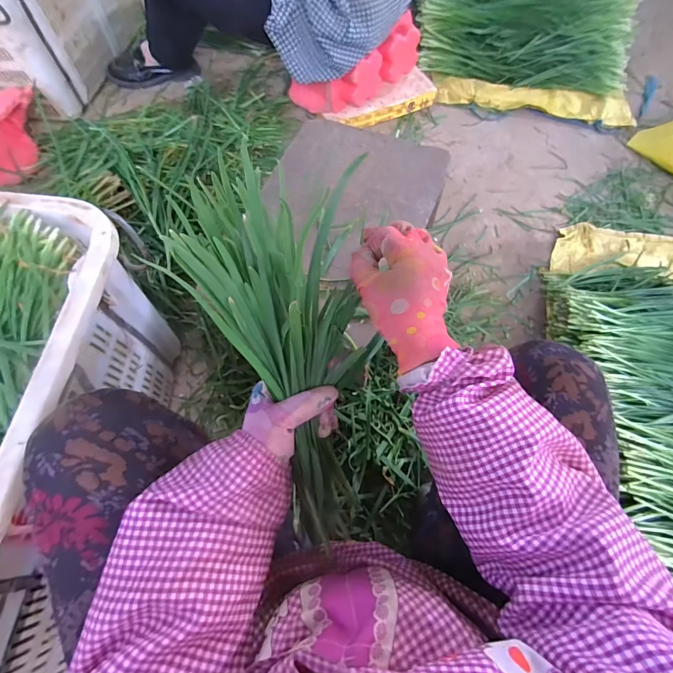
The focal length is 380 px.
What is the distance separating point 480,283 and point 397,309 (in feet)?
1.900

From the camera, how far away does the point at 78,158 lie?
85.0 centimetres

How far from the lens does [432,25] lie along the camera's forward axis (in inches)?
40.15

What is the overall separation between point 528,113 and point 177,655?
1.288 metres

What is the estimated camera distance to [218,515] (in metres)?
0.315

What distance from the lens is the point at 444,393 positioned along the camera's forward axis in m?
0.305

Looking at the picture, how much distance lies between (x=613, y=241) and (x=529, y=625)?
87.2cm

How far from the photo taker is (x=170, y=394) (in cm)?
72.0

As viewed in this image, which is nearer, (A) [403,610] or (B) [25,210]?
(A) [403,610]

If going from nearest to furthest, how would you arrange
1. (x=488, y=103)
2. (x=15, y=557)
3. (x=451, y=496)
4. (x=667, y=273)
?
1. (x=451, y=496)
2. (x=15, y=557)
3. (x=667, y=273)
4. (x=488, y=103)

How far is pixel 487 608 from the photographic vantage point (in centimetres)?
32.3

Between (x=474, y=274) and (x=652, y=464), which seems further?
(x=474, y=274)

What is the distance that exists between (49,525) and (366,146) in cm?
68.0

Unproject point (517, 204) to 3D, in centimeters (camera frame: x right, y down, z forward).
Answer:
(44.5, -32.7, 89.8)

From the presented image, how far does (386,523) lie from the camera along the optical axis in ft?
2.080

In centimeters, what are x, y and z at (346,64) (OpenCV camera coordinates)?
(2.2, -60.7, 80.0)

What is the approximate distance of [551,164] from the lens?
94.1cm

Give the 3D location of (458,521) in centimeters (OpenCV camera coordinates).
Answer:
(10.1, 15.1, 32.3)

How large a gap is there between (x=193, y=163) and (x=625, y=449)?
0.999m

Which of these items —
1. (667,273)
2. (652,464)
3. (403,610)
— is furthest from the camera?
(667,273)

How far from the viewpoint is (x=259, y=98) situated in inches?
40.26

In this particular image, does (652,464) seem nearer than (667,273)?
Yes

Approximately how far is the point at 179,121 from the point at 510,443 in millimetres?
993
